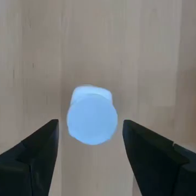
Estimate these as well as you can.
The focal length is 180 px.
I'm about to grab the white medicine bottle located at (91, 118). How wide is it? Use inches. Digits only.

1.5

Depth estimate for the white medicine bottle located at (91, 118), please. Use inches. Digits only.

5.3

